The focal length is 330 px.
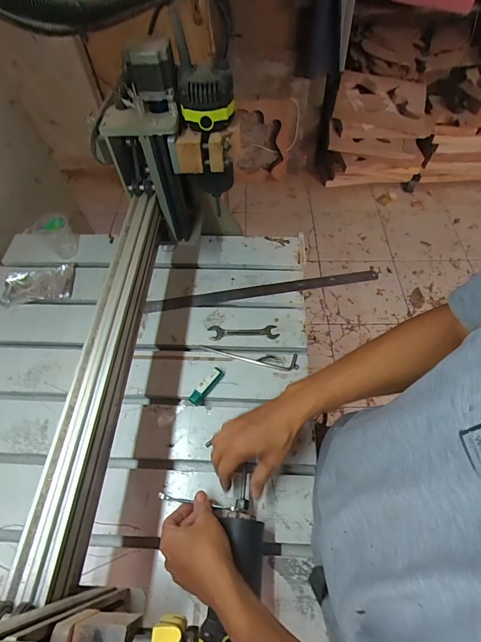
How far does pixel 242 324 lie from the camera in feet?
2.16

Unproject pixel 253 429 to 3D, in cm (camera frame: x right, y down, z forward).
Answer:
(1.6, 14.2, 43.1)

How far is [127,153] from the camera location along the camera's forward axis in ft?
1.70

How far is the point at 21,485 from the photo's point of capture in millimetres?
515

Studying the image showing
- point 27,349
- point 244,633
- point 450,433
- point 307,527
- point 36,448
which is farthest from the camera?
point 27,349

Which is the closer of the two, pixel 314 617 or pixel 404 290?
pixel 314 617

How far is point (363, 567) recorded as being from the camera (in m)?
0.30

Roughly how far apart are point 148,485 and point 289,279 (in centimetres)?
47.8

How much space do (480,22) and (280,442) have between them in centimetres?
216.8

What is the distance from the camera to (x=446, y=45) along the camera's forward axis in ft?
5.47

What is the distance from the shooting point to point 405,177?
1886mm

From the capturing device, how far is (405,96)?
1662 mm

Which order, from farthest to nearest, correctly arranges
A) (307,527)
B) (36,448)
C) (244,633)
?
(36,448), (307,527), (244,633)

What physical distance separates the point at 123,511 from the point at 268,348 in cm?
35.2

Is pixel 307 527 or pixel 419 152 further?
pixel 419 152

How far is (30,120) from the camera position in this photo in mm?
1170

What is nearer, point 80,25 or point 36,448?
point 80,25

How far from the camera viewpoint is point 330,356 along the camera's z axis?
147.5cm

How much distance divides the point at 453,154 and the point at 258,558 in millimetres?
2178

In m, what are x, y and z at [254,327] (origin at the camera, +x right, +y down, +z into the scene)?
(0.028, 0.013, 0.656)

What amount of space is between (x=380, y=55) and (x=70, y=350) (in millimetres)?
1997

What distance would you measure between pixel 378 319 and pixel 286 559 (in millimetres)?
1282

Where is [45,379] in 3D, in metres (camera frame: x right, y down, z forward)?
(-0.358, 0.107, 0.606)
